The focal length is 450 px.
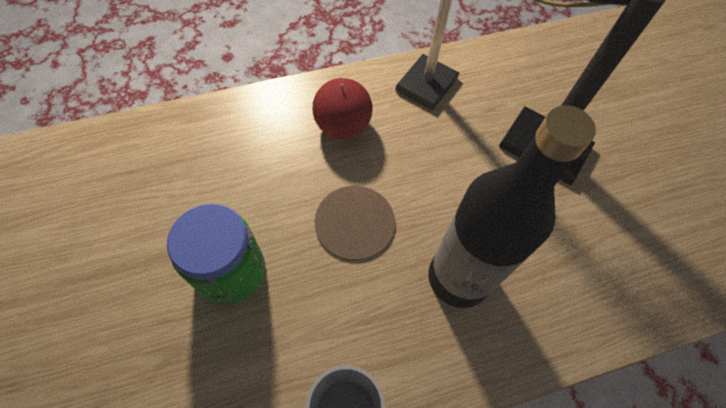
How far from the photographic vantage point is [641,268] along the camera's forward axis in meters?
0.55

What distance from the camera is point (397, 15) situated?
5.326 ft

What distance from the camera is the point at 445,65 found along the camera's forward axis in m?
0.67

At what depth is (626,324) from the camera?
1.713ft

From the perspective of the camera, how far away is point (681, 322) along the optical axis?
52.5cm

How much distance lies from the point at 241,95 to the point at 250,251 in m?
0.29

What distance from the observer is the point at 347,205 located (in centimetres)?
57.5

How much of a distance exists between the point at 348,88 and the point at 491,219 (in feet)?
0.97

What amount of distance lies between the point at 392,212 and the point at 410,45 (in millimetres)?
1141

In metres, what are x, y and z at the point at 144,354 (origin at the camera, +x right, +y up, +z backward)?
(-0.237, -0.163, -0.491)

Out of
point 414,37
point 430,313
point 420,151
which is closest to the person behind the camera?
point 430,313

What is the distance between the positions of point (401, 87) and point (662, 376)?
1.00m

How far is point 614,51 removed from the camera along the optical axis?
0.45 m

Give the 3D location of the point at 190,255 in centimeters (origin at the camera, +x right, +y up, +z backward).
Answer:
(-16.5, -4.9, -43.3)

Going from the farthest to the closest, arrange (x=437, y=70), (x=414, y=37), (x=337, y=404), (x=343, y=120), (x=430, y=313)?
(x=414, y=37) → (x=437, y=70) → (x=343, y=120) → (x=430, y=313) → (x=337, y=404)

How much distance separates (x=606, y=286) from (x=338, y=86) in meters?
0.41

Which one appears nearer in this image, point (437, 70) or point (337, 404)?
point (337, 404)

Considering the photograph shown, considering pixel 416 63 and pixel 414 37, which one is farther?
pixel 414 37

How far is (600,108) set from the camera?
0.66 meters

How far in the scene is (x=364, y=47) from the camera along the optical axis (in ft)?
5.09

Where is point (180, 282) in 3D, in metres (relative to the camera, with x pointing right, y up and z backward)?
(-0.213, -0.092, -0.528)

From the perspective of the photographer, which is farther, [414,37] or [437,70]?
[414,37]

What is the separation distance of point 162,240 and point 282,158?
0.18 metres
